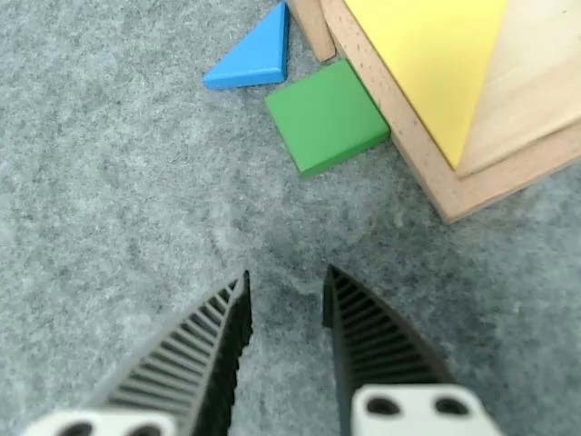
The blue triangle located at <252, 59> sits 6.4 in from the camera.
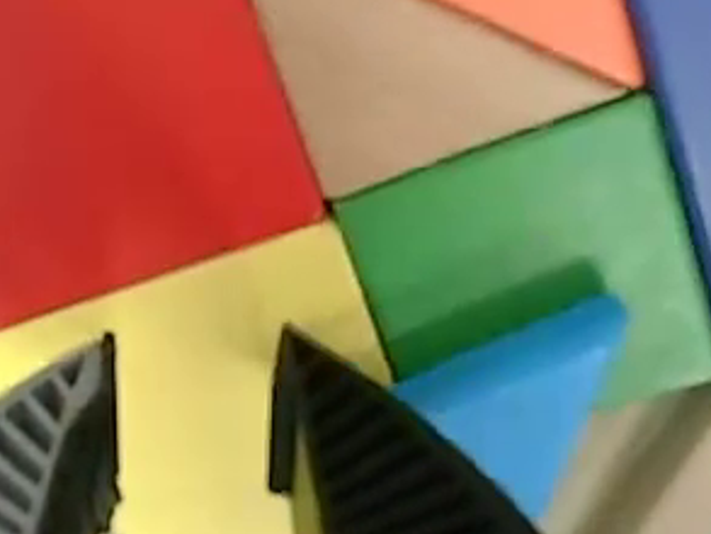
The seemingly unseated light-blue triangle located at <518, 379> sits 4.9 in from the camera.
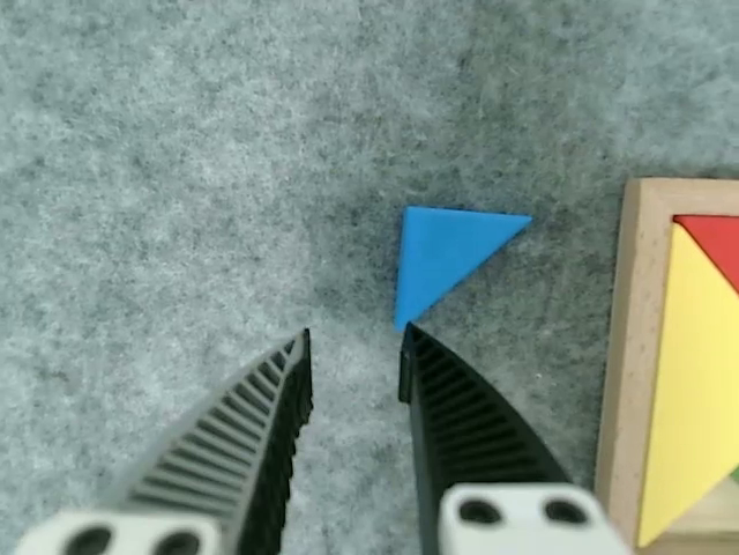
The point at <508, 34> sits 5.1 in from the camera.
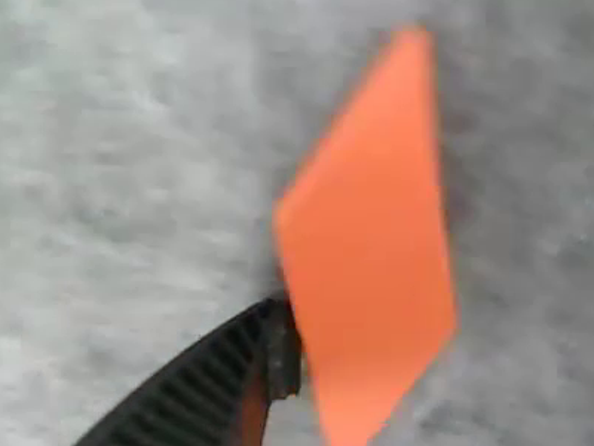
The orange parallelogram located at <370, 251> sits 4.3 in from the camera.
